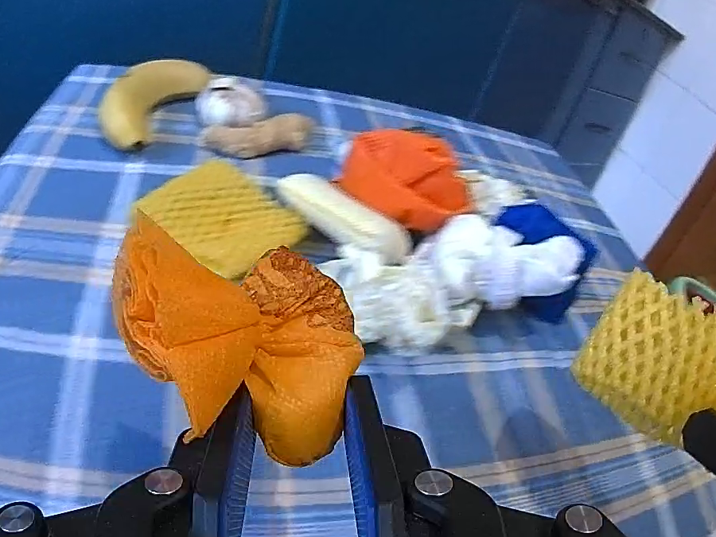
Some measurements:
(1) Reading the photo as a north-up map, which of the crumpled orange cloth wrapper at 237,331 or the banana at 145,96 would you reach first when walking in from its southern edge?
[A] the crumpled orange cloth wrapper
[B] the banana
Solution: [A]
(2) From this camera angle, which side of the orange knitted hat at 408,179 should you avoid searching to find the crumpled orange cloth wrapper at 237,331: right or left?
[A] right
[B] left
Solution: [A]
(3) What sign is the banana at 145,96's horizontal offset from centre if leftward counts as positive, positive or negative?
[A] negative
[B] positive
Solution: [B]
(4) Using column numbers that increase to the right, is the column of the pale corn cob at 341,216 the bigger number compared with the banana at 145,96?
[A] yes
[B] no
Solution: [A]
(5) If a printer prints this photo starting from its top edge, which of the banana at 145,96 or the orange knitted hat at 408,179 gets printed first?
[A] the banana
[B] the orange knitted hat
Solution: [A]
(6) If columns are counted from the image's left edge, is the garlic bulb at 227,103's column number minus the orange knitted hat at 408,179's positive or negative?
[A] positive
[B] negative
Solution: [B]
